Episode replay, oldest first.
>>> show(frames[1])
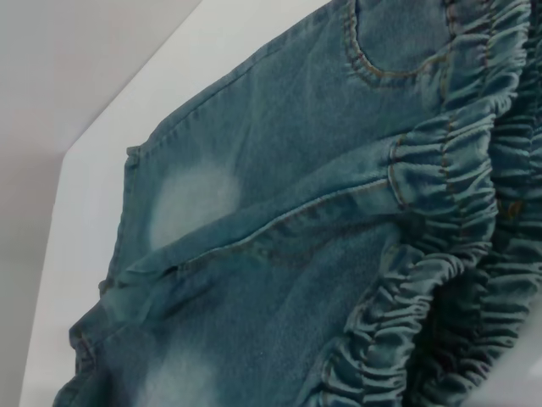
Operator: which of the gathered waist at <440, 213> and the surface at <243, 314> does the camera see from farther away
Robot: surface at <243, 314>
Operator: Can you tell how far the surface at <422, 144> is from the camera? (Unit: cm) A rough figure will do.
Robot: 23
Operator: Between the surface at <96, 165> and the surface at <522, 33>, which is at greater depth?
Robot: surface at <96, 165>
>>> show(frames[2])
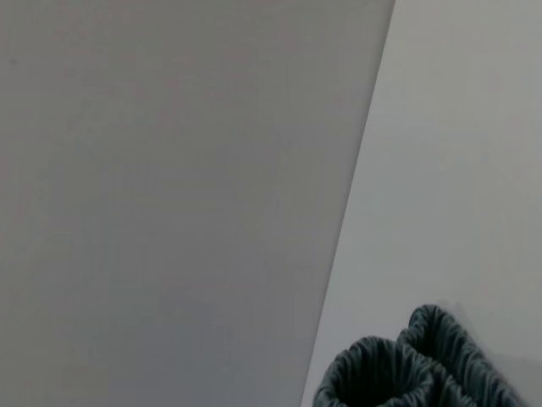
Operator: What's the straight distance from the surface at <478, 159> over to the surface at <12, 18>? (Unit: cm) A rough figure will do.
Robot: 36
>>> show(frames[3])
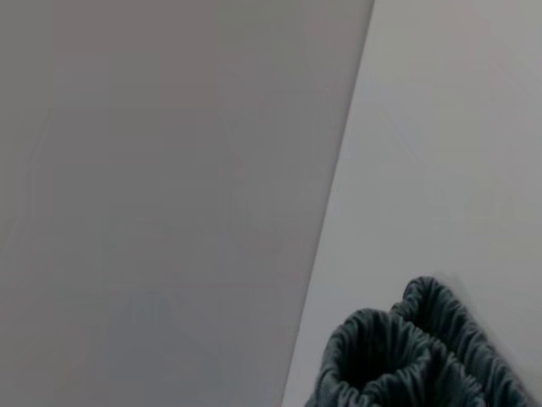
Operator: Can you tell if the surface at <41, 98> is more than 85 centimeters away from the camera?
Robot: No
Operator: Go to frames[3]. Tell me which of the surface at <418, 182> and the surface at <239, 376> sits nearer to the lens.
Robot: surface at <418, 182>
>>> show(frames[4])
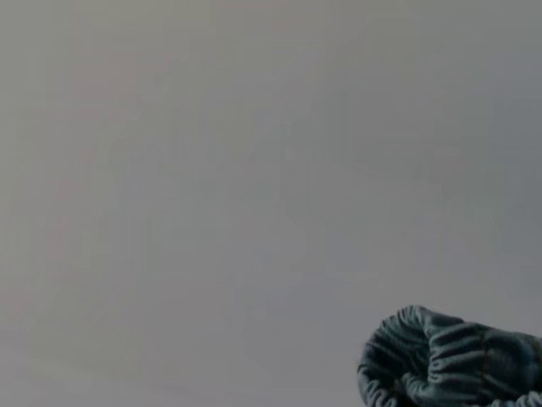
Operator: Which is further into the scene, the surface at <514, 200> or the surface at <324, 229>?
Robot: surface at <324, 229>
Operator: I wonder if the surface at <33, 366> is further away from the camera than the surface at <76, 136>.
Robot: Yes
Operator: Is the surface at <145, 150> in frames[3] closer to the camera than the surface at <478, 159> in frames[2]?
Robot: No
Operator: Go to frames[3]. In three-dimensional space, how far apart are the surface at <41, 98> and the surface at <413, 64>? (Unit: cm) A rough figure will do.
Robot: 27
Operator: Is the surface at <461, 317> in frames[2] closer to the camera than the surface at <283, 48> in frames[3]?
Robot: Yes
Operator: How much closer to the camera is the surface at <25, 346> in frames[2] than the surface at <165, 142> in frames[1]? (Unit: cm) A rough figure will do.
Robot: 10
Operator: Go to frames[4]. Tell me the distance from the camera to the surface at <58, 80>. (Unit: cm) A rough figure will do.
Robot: 34
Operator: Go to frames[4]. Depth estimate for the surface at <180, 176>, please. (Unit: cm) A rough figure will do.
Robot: 37
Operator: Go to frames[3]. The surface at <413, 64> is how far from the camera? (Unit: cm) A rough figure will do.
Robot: 37
